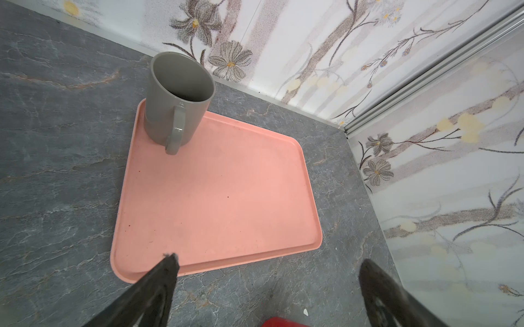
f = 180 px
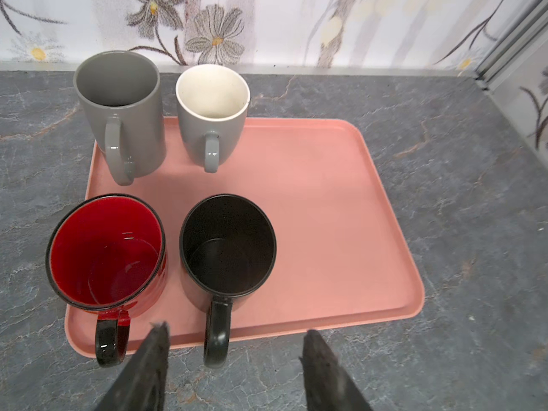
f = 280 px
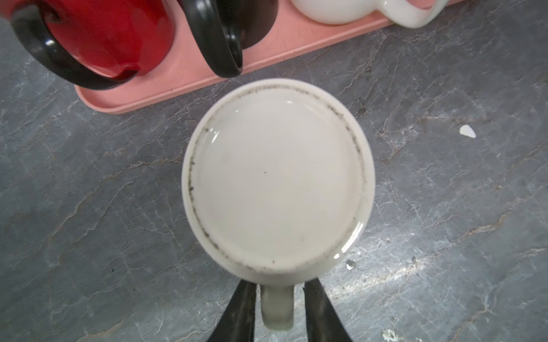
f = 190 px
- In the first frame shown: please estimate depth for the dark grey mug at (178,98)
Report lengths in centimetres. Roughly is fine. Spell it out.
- Twenty-two centimetres
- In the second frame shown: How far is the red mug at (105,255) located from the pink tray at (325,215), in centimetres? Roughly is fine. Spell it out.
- Twenty-six centimetres
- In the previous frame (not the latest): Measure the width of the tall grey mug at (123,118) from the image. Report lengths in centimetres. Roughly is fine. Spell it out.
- Eight centimetres
